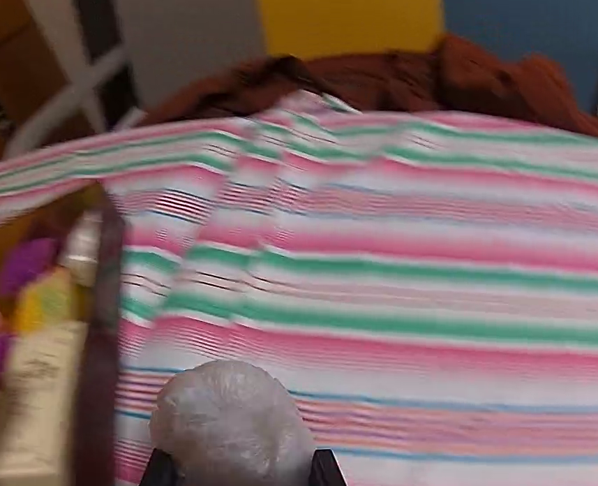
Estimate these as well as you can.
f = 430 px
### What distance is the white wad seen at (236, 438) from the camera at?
Close to 0.104 meters.

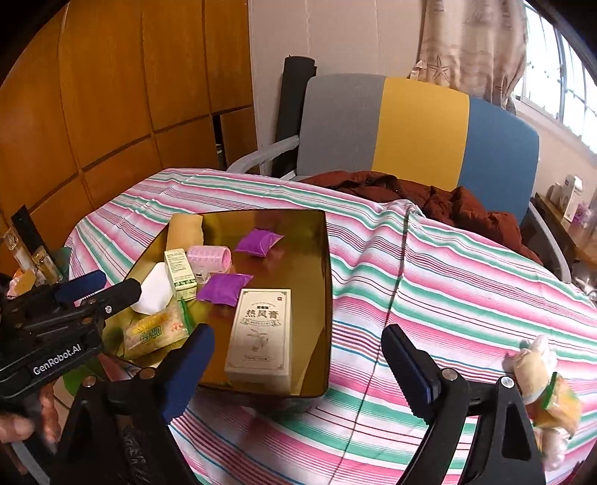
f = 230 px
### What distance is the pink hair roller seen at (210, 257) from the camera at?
Close to 0.311 meters.

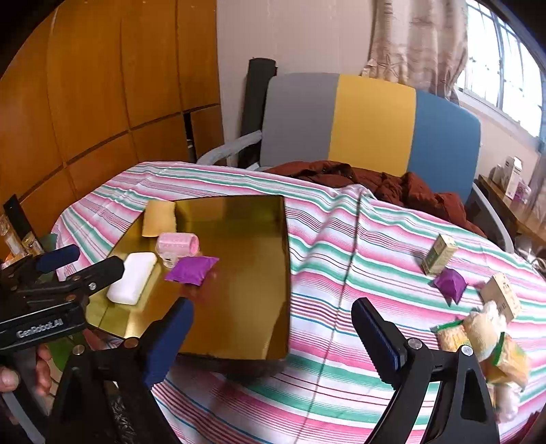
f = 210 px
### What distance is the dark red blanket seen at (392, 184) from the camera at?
Close to 0.671 meters.

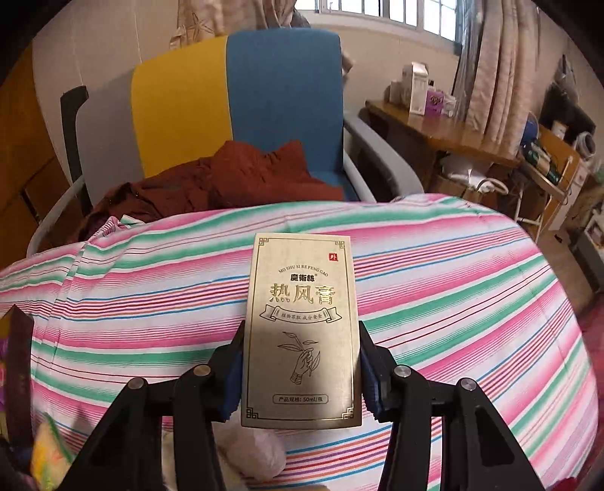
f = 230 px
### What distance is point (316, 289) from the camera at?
Close to 0.102 meters.

